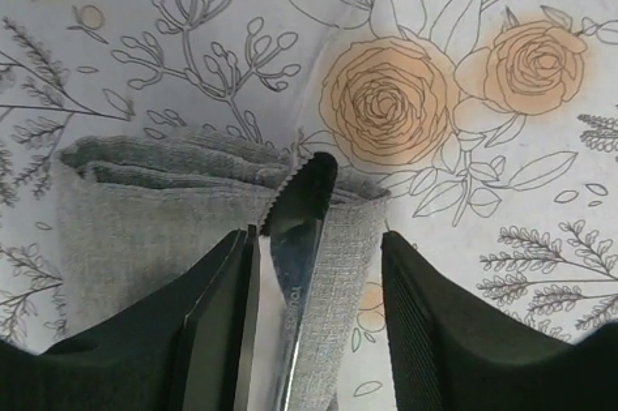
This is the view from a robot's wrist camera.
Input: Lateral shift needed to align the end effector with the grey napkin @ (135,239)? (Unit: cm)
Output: Left 5.5cm
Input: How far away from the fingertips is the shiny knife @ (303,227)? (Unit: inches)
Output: 0.2in
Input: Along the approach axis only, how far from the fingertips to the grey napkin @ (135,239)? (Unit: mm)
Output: 10mm
